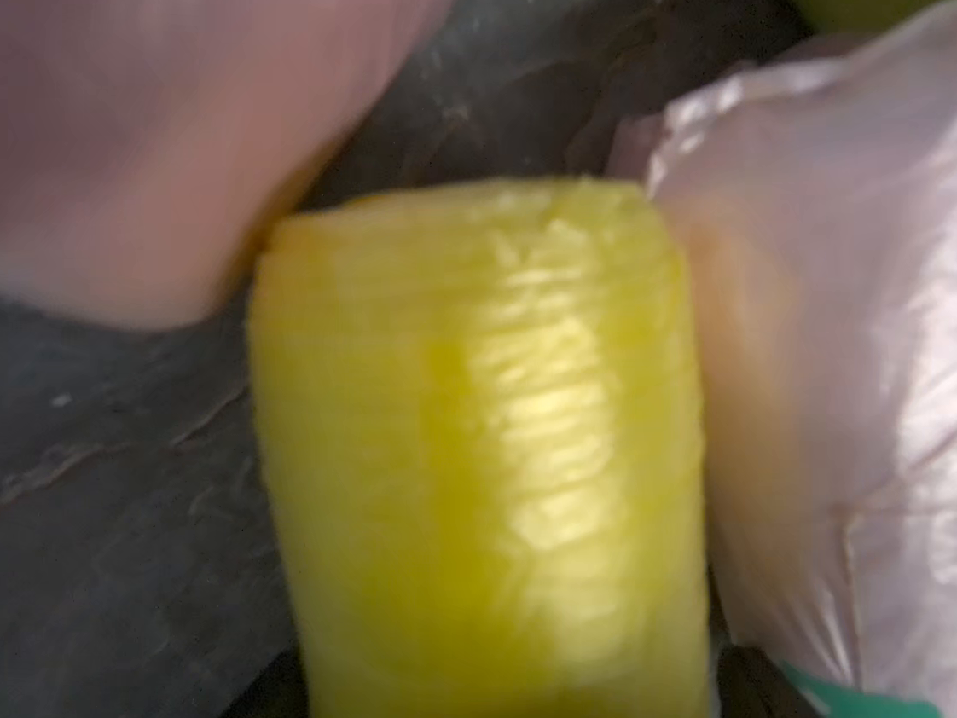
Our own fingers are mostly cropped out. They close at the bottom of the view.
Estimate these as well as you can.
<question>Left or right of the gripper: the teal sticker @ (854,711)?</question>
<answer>right</answer>
